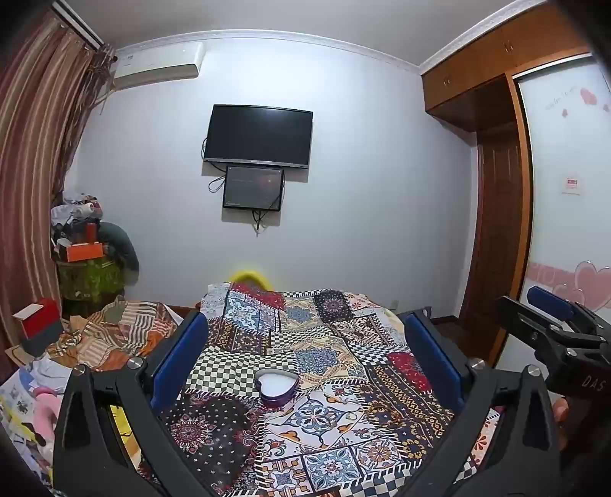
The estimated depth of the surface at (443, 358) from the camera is 7.3 cm.
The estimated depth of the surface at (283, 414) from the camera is 36.9 cm.
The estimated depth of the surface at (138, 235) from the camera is 145.9 cm.
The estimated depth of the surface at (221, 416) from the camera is 33.7 cm.
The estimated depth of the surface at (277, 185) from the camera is 154.3 cm.
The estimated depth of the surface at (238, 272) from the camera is 165.1 cm.
